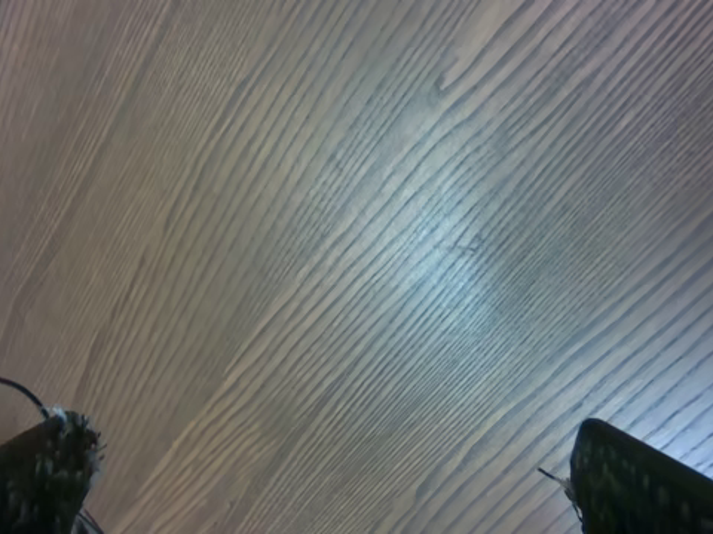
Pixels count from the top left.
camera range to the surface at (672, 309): 0.275 m
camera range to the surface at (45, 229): 0.438 m
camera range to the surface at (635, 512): 0.079 m
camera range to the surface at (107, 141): 0.397 m
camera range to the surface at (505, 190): 0.296 m
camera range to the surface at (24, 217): 0.445 m
